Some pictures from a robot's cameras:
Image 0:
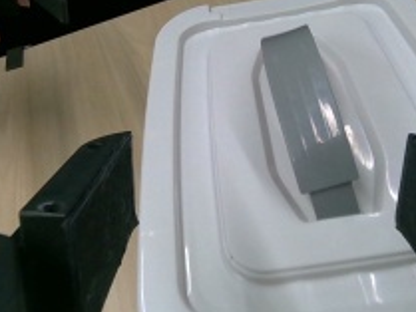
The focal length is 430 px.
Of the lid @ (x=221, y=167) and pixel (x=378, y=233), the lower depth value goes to pixel (x=378, y=233).
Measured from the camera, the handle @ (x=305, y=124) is 17.6 centimeters away.
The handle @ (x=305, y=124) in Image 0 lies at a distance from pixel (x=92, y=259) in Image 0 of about 11.9 centimeters.
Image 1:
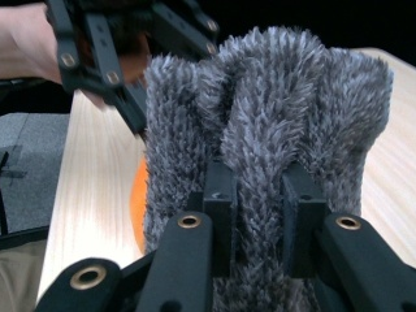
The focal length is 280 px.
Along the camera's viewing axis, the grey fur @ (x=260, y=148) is 8.4 centimeters out.
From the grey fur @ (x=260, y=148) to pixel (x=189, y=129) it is 2.4 centimeters.
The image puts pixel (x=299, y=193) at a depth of 7.6 centimeters.
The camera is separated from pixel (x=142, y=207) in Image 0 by 19.4 centimeters.
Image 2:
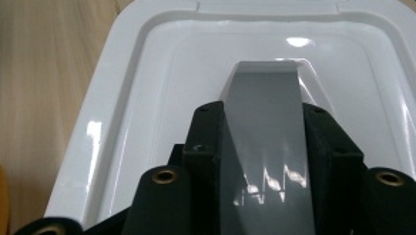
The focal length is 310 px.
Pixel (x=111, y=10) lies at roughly 36.7 centimeters from the camera.
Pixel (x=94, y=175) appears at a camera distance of 10.6 centimeters.
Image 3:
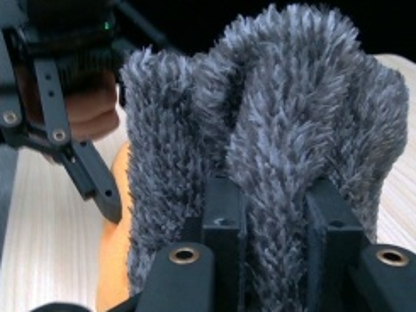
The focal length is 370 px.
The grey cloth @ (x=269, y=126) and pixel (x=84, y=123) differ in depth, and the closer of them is the grey cloth @ (x=269, y=126).
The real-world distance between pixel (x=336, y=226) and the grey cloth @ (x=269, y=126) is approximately 2.4 centimeters.
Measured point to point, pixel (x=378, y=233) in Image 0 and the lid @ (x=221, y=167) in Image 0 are 7.3 centimeters apart.
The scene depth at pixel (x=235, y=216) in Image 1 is 7.9 centimeters.
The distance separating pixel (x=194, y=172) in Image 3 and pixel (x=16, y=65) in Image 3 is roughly 14.8 centimeters.
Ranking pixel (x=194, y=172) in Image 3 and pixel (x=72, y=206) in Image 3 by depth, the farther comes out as pixel (x=72, y=206) in Image 3.
